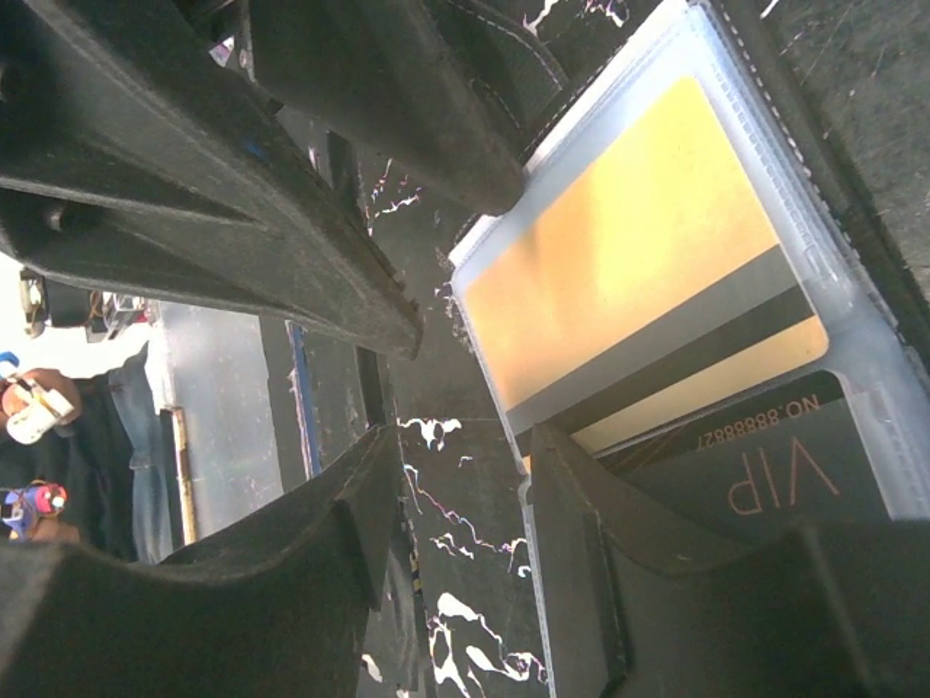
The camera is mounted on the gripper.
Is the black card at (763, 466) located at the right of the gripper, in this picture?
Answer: yes
